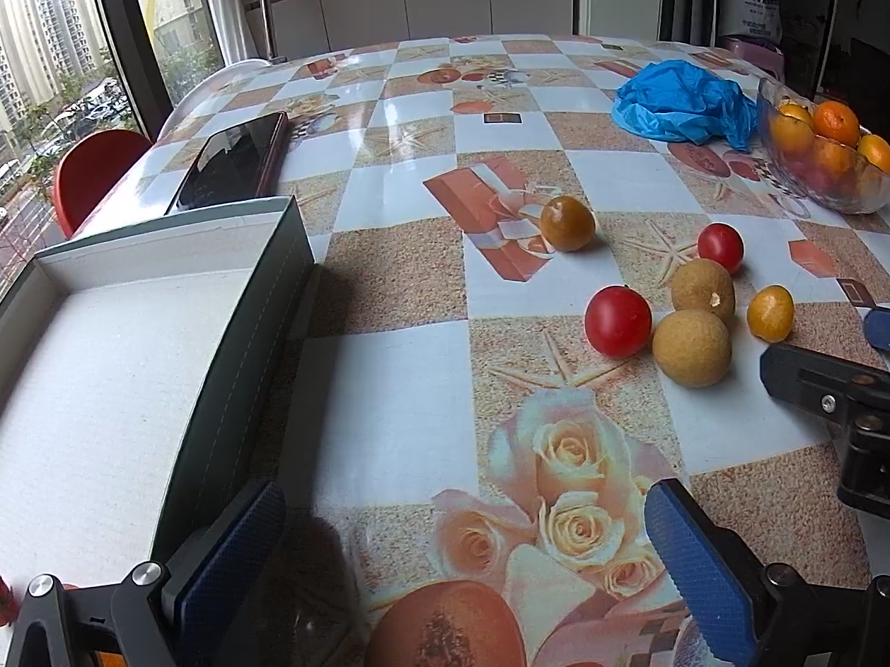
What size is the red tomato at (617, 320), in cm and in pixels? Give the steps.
Actual size ≈ 2.4 cm
Edge pixels: (617, 286), (617, 358)
Size in pixels = 358 − 286 = 72 px
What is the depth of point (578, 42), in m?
0.432
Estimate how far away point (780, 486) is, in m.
0.109
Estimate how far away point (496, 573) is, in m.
0.105
